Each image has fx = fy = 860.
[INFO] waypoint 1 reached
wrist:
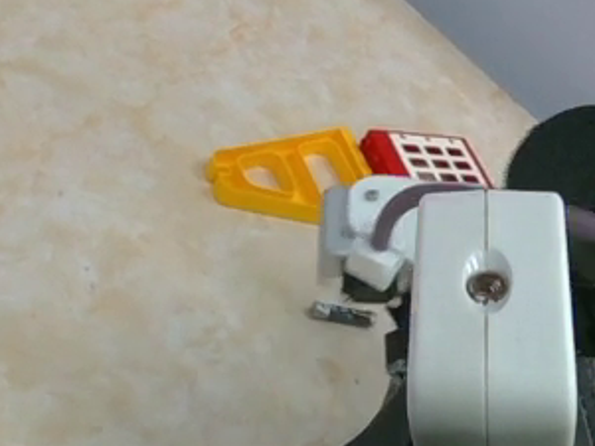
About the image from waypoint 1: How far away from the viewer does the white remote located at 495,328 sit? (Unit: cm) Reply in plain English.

It's roughly 9.8 centimeters from the lens.

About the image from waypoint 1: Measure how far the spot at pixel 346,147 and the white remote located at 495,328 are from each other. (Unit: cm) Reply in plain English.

That's roughly 56.1 centimeters.

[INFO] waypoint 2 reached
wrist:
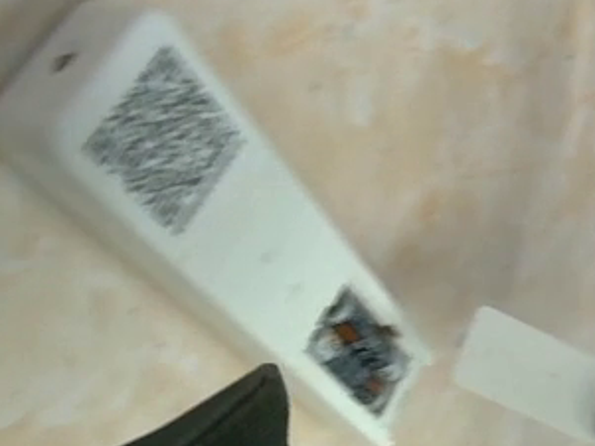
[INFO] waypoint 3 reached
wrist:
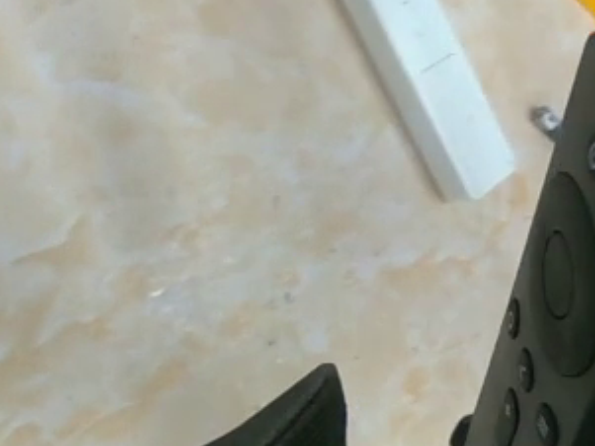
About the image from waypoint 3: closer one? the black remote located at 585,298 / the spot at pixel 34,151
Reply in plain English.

Closer: the black remote located at 585,298

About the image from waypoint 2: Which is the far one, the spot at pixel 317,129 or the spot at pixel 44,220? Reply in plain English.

The spot at pixel 317,129 is more distant.

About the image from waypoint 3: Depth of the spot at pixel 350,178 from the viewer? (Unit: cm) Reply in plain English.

The spot at pixel 350,178 sits about 37.3 centimeters away.

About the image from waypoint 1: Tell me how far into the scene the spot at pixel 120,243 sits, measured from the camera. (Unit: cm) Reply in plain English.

It's 52.9 centimeters away.

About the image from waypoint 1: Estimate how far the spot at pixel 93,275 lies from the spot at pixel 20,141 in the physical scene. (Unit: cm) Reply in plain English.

About 10.0 centimeters, straight-line.

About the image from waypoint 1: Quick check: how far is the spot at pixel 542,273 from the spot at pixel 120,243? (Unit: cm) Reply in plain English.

Roughly 44.7 centimeters.

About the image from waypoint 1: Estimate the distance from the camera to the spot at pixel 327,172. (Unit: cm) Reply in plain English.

Depth: 64.0 centimeters.

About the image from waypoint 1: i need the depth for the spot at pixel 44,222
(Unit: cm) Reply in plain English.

I'd say 51.9 centimeters.

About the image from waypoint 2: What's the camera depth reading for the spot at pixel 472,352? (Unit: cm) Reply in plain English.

That's 23.6 centimeters.

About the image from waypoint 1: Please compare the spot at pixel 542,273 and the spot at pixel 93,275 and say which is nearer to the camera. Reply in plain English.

The spot at pixel 542,273.

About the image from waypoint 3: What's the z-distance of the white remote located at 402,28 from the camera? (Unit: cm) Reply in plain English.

It's roughly 36.7 centimeters from the lens.

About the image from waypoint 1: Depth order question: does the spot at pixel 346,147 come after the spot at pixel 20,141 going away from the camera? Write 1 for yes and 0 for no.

1

